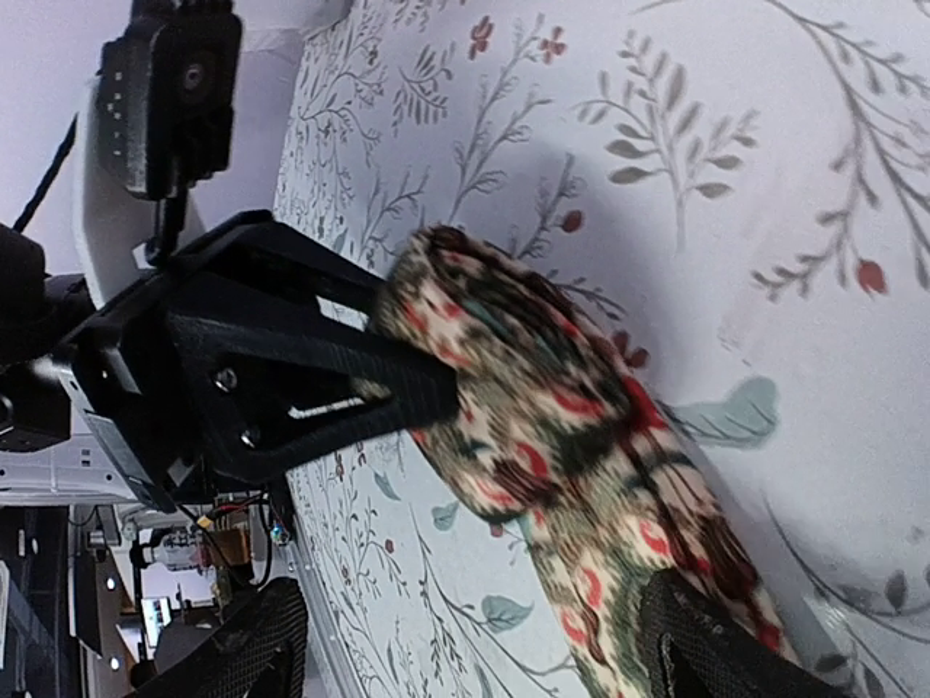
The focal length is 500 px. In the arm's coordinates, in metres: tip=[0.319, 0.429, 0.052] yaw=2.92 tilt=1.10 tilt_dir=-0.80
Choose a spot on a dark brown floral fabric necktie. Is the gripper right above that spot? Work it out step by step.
Dark brown floral fabric necktie: at (557, 442)
Going straight down, the gripper lands at: (576, 568)
Error right in the picture: about 0.004 m
Error up in the picture: about 0.032 m
Picture right, in the arm's axes = (cos(yaw), sin(yaw)) = (cos(2.92), sin(2.92)) = (-0.976, 0.220)
Picture up, in the arm's axes = (-sin(yaw), cos(yaw)) = (-0.220, -0.976)
Move = error right * picture right + error up * picture up = 0.004 * (-0.976, 0.220) + 0.032 * (-0.220, -0.976) = (-0.011, -0.030) m
Goal = tip + move = (0.319, 0.429) + (-0.011, -0.030) = (0.308, 0.399) m
Distance to move = sqrt((-0.011)^2 + (-0.030)^2) = 0.032 m
Lined up (within 0.02 m)? 0.032 >= 0.02, so no
